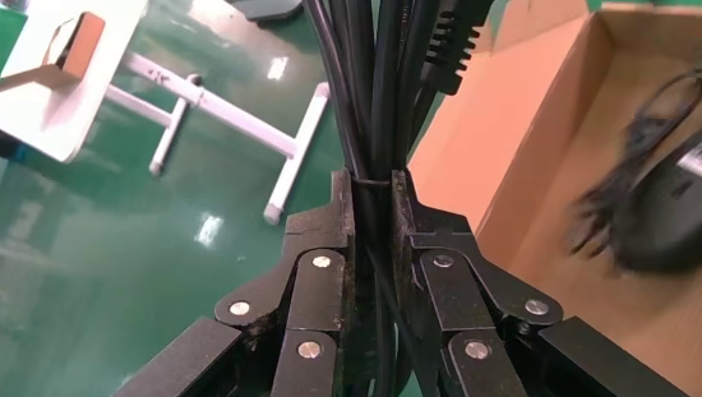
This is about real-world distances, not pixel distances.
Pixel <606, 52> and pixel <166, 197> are 1.86 m apart.
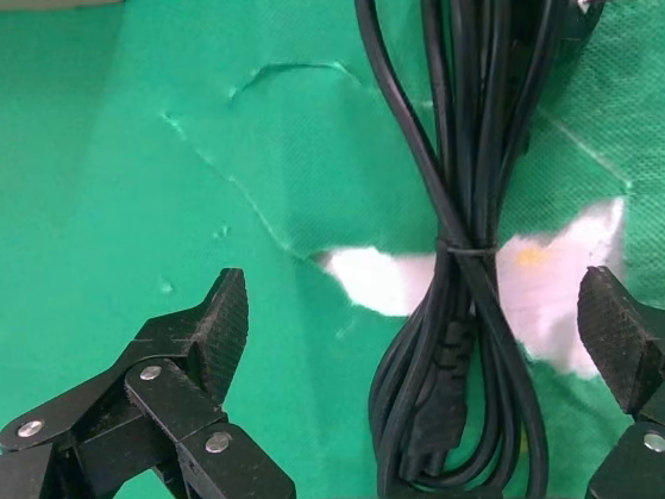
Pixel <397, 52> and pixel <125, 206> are 0.18 m apart.
